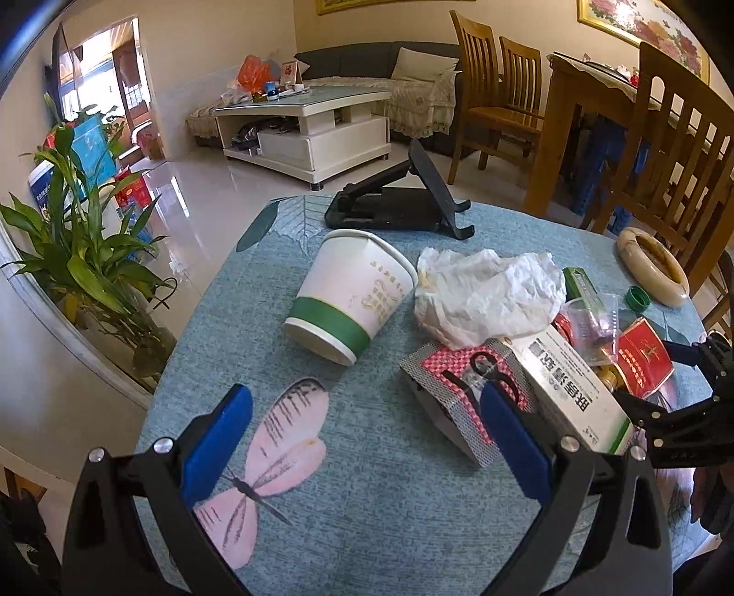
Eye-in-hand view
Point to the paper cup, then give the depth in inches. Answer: (349, 294), 6 inches
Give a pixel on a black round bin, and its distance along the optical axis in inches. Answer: This photo doesn't show any black round bin.
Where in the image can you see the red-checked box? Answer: (459, 390)
